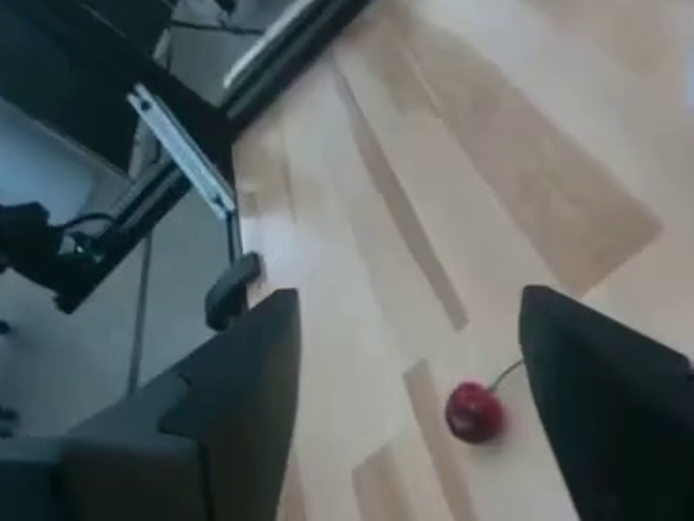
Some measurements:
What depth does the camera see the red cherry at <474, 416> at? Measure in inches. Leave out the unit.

9.6

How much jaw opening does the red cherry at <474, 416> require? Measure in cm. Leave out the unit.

2.4

